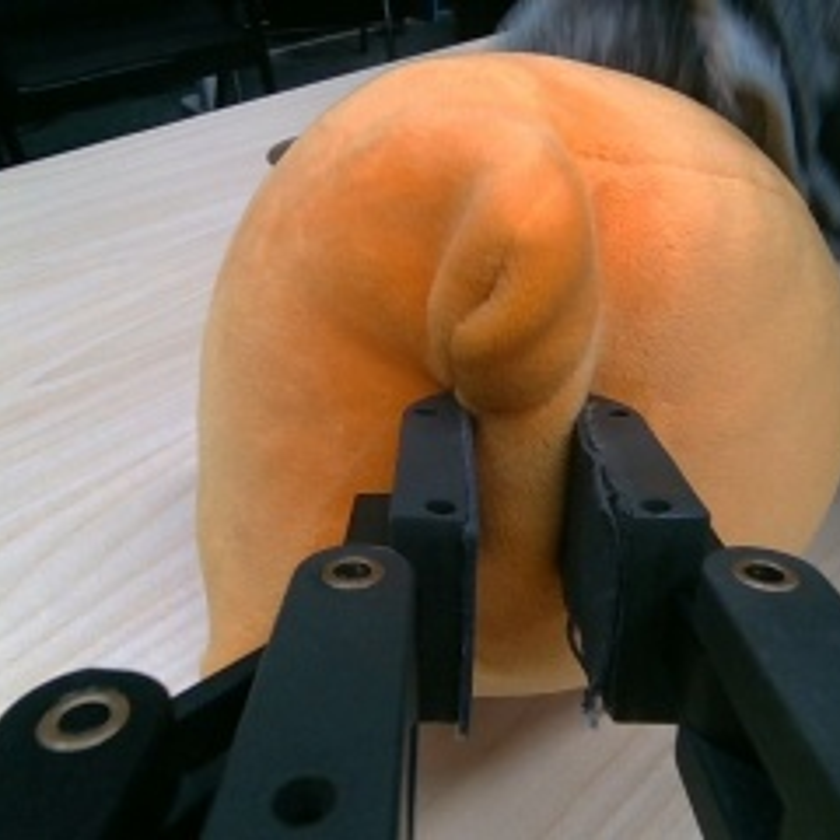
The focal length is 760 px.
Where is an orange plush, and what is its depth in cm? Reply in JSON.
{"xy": [526, 243], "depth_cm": 8.8}
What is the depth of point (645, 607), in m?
0.075
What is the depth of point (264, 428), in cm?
10.8
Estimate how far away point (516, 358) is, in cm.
9.2
